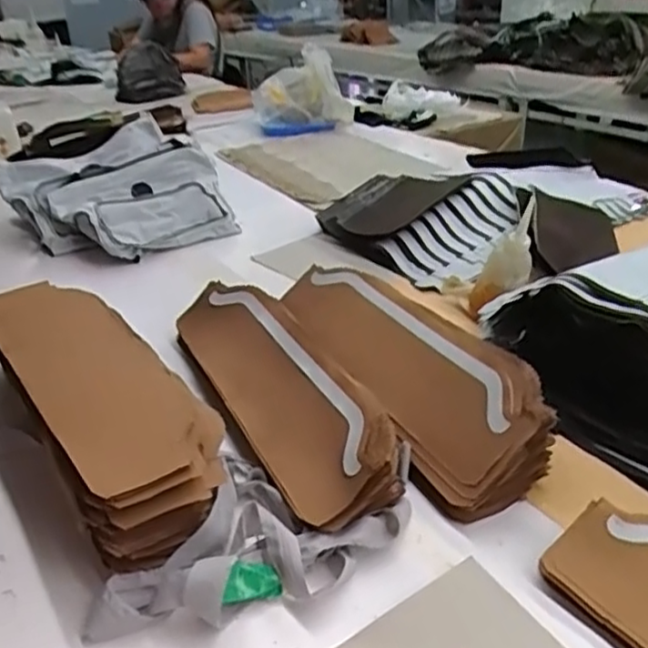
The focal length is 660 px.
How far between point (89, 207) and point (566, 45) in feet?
7.20

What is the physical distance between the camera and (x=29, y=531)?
580mm

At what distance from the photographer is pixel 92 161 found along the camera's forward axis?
1119 mm

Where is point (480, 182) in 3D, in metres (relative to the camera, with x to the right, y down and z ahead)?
(0.269, -0.244, 1.148)

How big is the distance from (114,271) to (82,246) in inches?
3.45

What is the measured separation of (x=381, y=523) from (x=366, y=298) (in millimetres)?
317

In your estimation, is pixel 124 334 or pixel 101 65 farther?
pixel 101 65

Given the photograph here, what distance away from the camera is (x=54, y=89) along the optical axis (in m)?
2.13

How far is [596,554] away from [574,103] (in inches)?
92.09

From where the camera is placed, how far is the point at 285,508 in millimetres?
576

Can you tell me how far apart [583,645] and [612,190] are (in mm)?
952

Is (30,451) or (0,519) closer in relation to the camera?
(0,519)

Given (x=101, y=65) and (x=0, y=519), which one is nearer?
(x=0, y=519)

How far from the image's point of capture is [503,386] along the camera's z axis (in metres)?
0.60

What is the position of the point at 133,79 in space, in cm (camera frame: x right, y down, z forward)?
(-53.7, -68.8, 187.1)

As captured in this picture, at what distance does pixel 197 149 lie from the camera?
1251mm

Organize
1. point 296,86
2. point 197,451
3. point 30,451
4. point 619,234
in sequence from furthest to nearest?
point 296,86, point 619,234, point 30,451, point 197,451

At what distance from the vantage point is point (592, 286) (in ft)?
2.19

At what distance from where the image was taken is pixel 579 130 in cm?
262.4

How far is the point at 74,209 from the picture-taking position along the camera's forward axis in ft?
3.46

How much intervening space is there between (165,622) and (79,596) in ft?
0.27

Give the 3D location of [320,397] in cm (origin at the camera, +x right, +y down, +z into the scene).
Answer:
(-0.3, 7.1, 64.2)

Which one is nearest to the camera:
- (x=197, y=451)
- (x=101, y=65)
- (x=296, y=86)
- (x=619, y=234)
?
(x=197, y=451)
